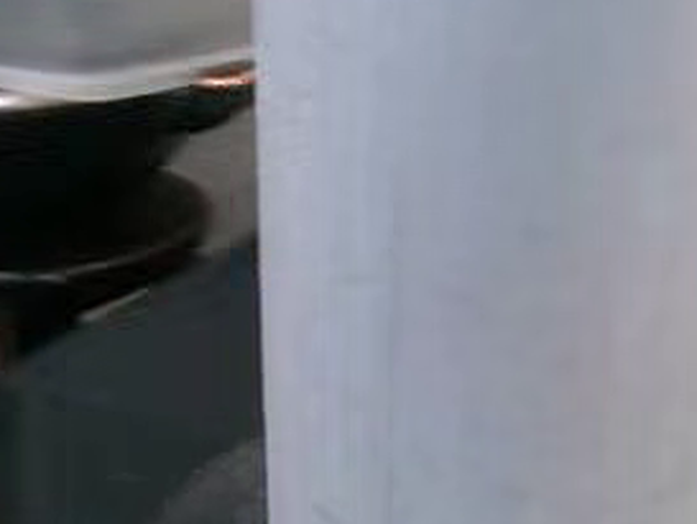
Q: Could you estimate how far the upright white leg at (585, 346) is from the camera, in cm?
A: 5.1 cm.
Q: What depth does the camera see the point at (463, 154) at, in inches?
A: 2.0 in.
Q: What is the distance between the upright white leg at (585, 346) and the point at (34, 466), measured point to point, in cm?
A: 34.4 cm.
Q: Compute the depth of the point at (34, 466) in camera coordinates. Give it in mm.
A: 364 mm.
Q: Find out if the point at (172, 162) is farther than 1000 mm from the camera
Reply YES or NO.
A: NO.
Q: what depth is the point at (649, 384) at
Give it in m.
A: 0.051 m.
